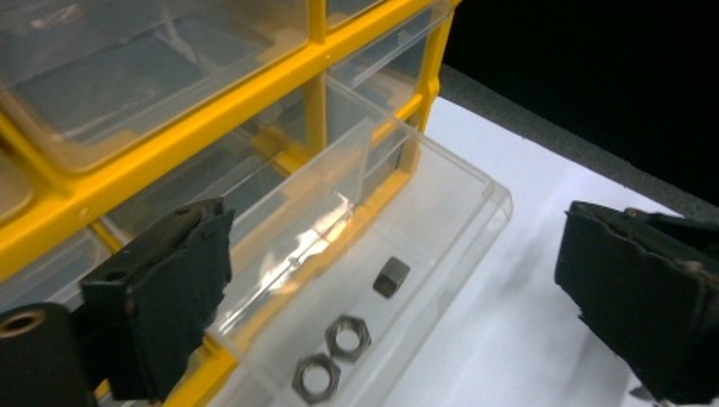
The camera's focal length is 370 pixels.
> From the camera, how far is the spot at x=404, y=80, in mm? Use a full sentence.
The spot at x=404, y=80 is at a depth of 276 millimeters.
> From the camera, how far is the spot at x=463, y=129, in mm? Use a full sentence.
The spot at x=463, y=129 is at a depth of 463 millimeters.
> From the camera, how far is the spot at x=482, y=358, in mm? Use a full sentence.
The spot at x=482, y=358 is at a depth of 303 millimeters.
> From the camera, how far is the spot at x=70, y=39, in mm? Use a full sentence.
The spot at x=70, y=39 is at a depth of 100 millimeters.
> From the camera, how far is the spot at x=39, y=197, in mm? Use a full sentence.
The spot at x=39, y=197 is at a depth of 113 millimeters.
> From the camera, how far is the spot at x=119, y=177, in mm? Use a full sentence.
The spot at x=119, y=177 is at a depth of 125 millimeters.
